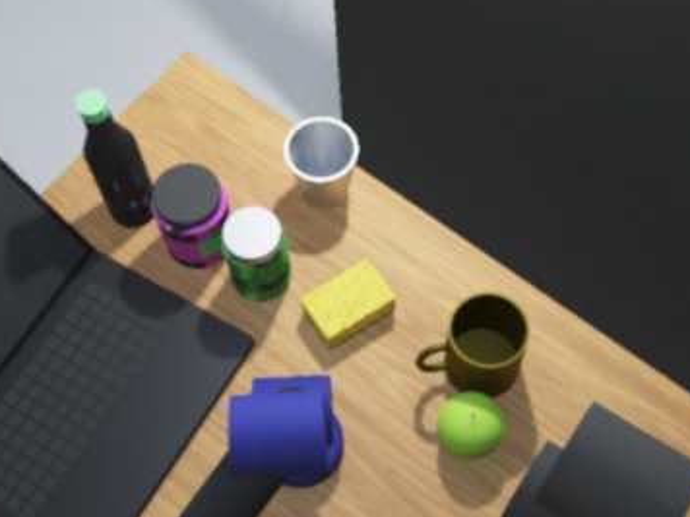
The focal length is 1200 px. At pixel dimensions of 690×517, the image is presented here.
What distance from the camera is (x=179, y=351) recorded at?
54.29 inches

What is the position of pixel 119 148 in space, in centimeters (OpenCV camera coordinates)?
(-24.3, -11.9, 132.1)

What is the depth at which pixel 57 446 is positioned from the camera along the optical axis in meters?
1.335

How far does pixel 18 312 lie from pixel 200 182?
10.04 inches

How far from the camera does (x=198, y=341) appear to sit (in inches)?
54.45

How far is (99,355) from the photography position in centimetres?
137.9

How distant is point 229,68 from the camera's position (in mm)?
2395

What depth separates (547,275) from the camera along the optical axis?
2098mm

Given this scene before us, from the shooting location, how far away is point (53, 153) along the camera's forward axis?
2.325 m

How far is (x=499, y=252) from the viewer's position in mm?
2158

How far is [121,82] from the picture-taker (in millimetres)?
2389

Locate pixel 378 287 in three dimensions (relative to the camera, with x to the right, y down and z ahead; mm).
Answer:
(39, 33, 1376)

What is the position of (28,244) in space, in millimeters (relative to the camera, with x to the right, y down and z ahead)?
(-355, -15, 1374)
